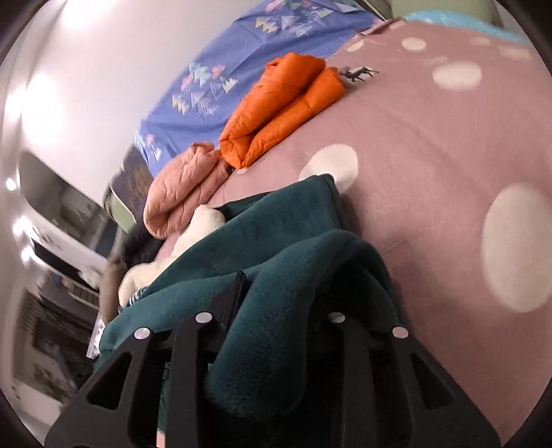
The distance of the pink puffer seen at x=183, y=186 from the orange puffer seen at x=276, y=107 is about 8.6 inches.
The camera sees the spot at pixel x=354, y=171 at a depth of 6.6 inches.
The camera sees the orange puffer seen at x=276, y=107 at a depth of 10.7 inches.
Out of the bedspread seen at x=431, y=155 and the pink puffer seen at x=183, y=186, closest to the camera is the bedspread.
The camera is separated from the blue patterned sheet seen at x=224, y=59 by 29.9 inches.
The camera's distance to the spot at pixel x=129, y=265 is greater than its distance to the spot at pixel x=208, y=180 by 2.6 inches.
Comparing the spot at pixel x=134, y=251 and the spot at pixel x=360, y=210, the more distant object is the spot at pixel x=134, y=251.
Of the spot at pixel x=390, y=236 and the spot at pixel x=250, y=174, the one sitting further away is the spot at pixel x=250, y=174.
